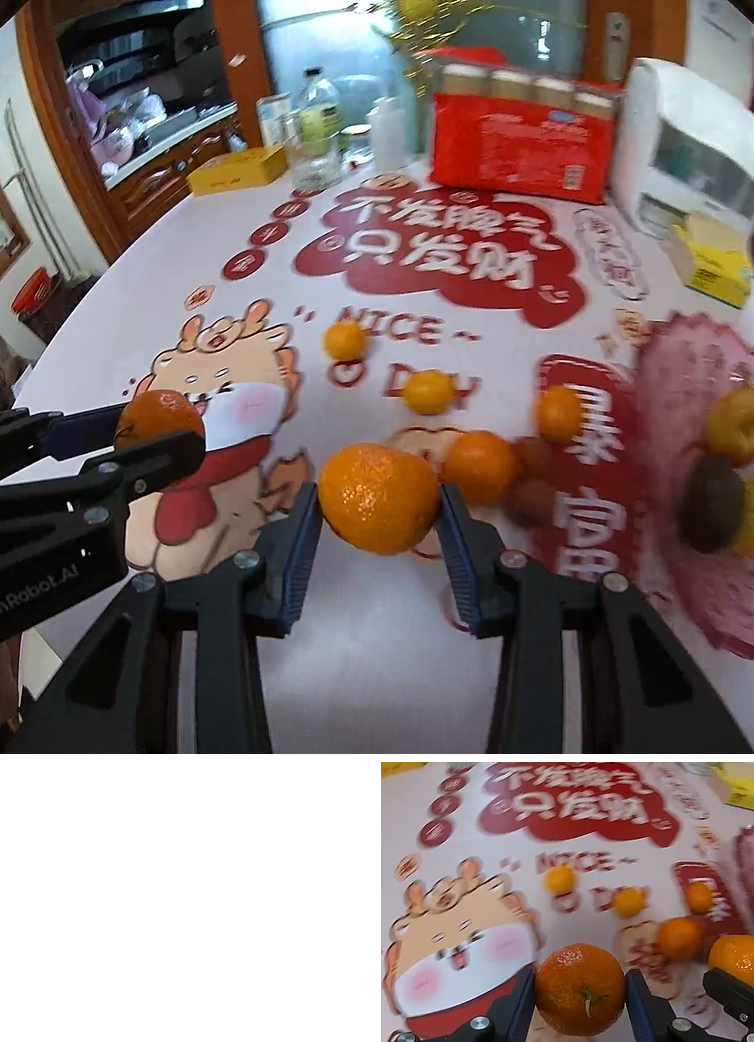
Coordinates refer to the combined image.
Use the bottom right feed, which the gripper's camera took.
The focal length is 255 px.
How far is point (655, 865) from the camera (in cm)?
32.5
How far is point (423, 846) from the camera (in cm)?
29.4
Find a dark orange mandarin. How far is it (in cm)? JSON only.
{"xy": [580, 988], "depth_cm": 9.8}
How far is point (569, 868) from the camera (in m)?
0.267
